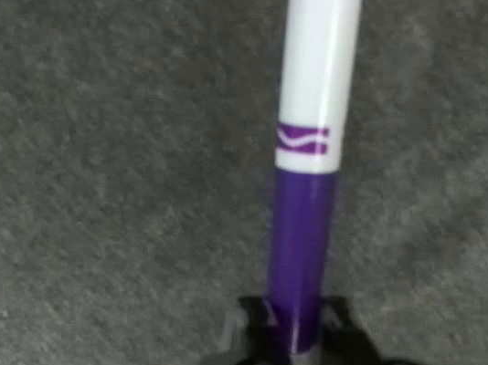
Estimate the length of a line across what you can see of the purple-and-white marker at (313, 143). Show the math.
True span ≈ 1.4 cm
Edges: (276, 139), (341, 147)
Apparent span = √((341 - 276)² + (147 - 139)²) = 65 px
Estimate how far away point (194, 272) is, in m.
0.214
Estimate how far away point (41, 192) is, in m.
0.201
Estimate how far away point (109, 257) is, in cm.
21.1
